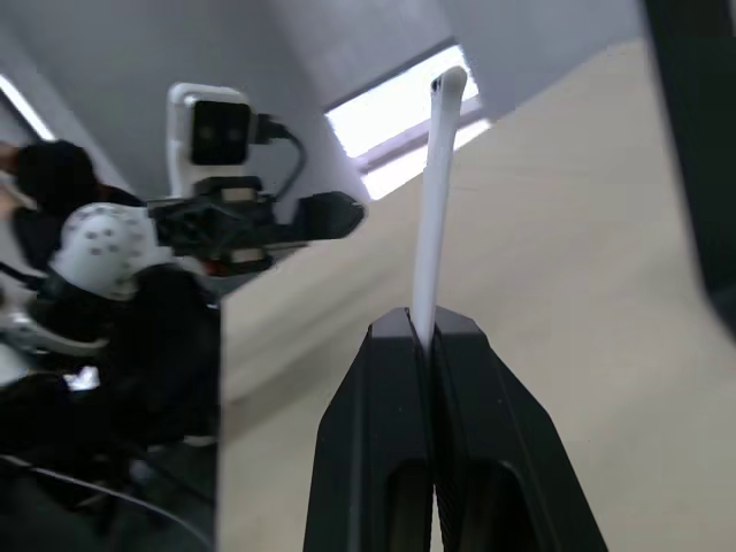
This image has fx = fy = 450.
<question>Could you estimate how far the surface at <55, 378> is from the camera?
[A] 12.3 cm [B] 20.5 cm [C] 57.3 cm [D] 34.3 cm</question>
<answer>D</answer>
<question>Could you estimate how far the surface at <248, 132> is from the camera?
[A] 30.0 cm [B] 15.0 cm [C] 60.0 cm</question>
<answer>A</answer>
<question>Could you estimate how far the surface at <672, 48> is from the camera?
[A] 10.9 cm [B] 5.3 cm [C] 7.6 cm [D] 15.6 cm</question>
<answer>D</answer>
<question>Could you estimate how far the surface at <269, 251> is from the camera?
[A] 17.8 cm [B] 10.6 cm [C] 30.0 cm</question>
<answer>C</answer>
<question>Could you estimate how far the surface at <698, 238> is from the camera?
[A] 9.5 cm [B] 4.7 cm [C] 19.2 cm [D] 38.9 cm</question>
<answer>C</answer>
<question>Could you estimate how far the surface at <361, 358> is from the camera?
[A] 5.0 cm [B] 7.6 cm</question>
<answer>B</answer>
